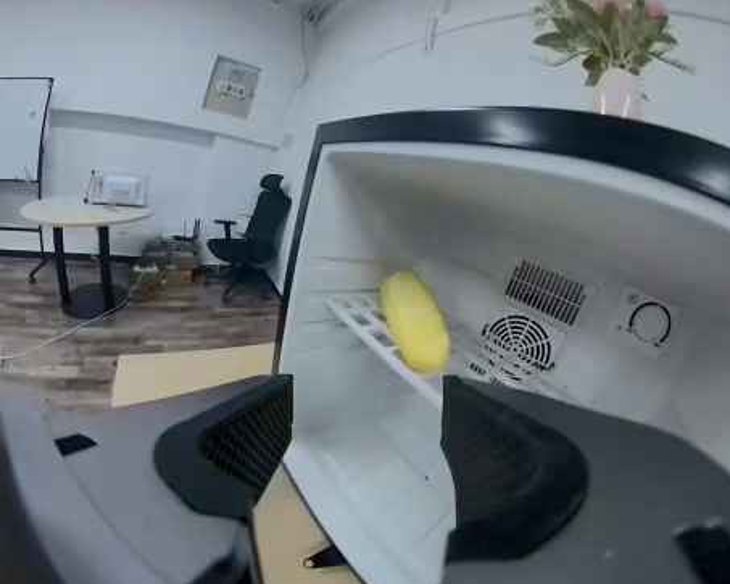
Using depth, how far is the spot at (439,213) from the corn seen at (413,318)? Give it in inches. Return JSON.
Answer:
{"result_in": 7}
I want to know how far the spot at (381,181) is from the camera. Give it in inches. Return JSON.
Answer:
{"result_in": 9}
How far does the camera sit from the corn seen at (413,318)? Give it in inches. Return JSON.
Answer:
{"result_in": 8}
Need depth of the spot at (553,339) from the camera. Give it in inches. Return JSON.
Answer:
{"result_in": 9}
Need the closer of the spot at (287,70) and the spot at (439,213) to the camera. Return JSON.
Answer:
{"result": "spot at (439,213)"}
How much more remote from the camera is the spot at (221,229) than the spot at (556,341)? Give it in inches. Return JSON.
Answer:
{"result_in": 83}
